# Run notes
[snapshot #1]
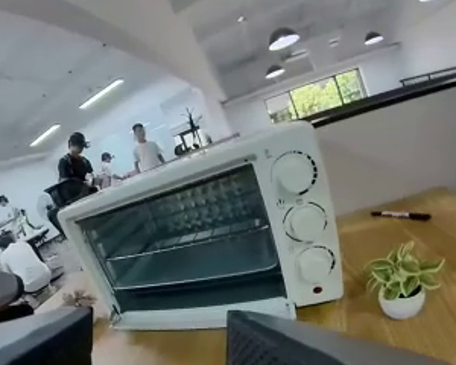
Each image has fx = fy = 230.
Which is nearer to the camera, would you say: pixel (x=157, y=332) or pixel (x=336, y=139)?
pixel (x=157, y=332)
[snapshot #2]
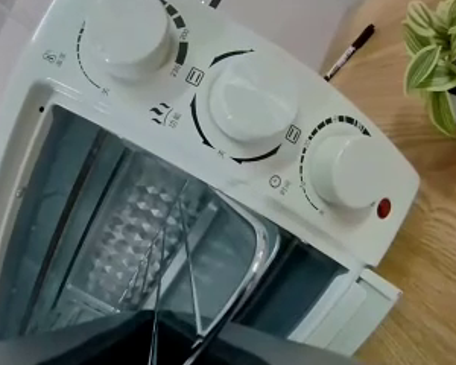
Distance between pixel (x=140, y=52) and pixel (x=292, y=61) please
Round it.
7cm
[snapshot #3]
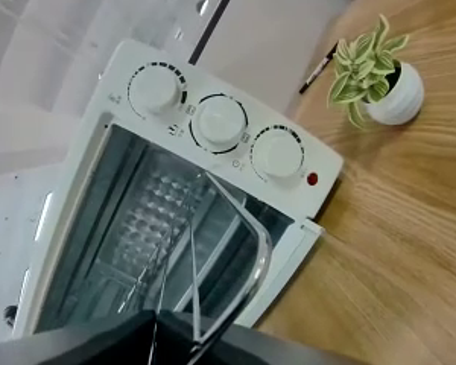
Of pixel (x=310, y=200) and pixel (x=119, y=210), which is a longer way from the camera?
pixel (x=119, y=210)
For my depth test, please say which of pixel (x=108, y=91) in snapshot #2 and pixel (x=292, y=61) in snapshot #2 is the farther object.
pixel (x=292, y=61) in snapshot #2
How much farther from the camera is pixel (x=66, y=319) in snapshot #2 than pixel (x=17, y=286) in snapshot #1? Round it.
17cm
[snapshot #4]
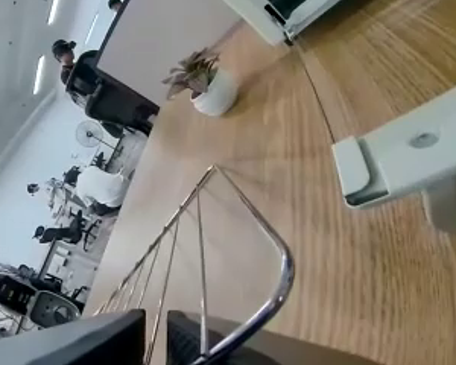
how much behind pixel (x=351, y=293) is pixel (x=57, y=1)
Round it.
262cm
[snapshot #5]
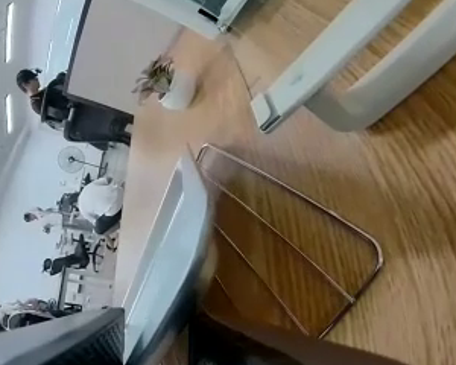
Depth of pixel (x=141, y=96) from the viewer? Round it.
31cm
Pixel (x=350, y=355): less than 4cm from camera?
no
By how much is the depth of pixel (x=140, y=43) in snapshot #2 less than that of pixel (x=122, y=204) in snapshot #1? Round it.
23cm
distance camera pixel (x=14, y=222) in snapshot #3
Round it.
306cm
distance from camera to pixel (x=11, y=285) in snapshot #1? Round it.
10cm
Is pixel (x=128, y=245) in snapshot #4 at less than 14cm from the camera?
no
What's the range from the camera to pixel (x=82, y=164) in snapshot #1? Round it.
224cm
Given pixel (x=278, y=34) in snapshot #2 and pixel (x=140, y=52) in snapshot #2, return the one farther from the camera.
pixel (x=278, y=34) in snapshot #2
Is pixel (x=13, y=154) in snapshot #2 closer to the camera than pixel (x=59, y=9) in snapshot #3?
yes
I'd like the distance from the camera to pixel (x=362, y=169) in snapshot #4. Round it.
8cm
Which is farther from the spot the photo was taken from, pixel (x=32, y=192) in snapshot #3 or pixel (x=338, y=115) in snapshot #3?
pixel (x=32, y=192) in snapshot #3
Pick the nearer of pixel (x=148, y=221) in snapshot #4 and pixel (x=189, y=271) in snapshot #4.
pixel (x=189, y=271) in snapshot #4
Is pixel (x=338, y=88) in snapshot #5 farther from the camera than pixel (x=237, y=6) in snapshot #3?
no
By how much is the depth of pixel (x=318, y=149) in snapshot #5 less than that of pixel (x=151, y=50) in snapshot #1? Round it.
192cm
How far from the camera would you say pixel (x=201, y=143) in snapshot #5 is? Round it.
28cm
